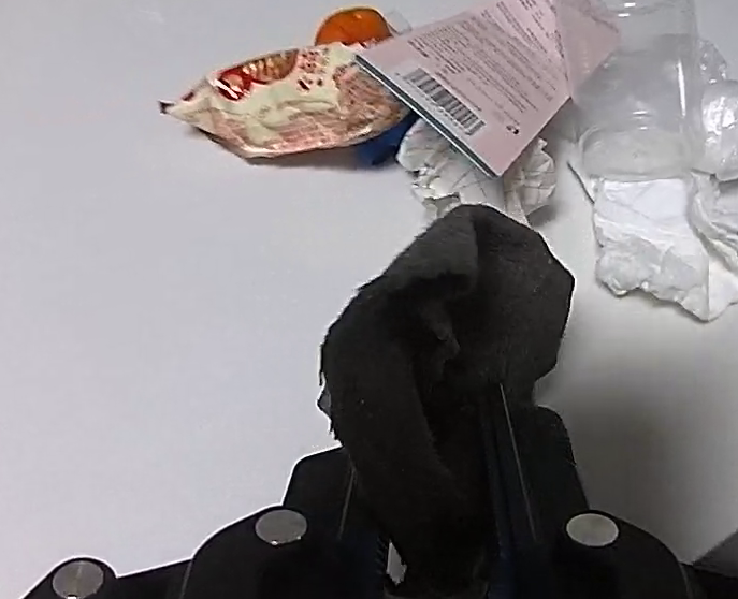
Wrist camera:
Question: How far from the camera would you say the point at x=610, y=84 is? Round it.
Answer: 25 centimeters

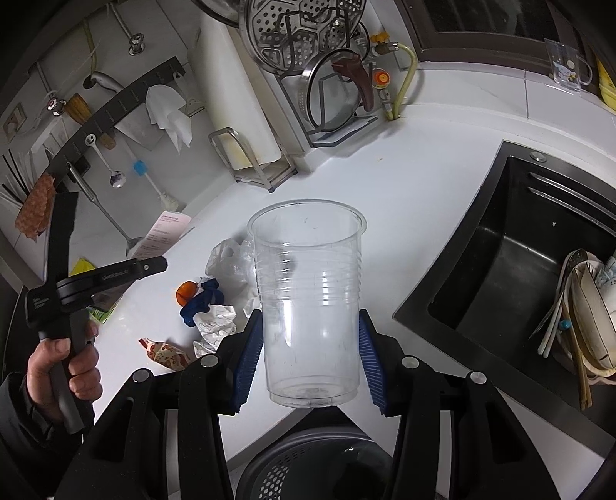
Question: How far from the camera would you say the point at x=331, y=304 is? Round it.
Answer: 12 centimeters

